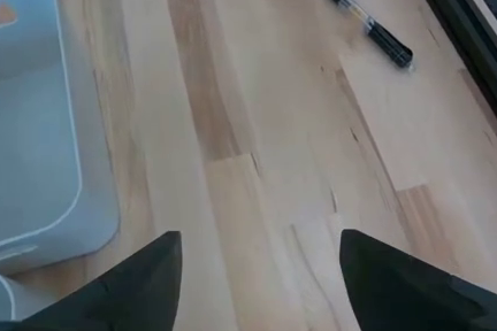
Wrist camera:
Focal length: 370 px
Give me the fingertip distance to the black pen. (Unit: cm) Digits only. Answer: 26.8
